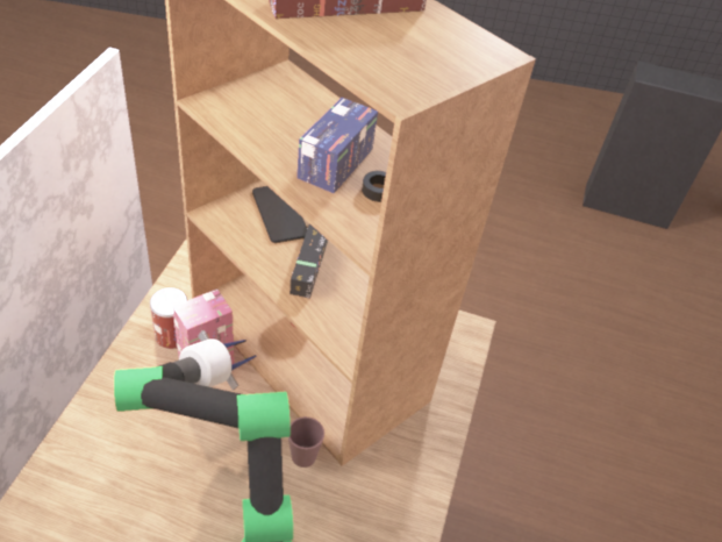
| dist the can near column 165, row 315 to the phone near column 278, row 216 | 0.3 meters |
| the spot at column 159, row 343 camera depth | 1.5 meters |
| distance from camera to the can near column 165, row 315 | 1.4 meters |
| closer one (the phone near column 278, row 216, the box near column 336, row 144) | the box |
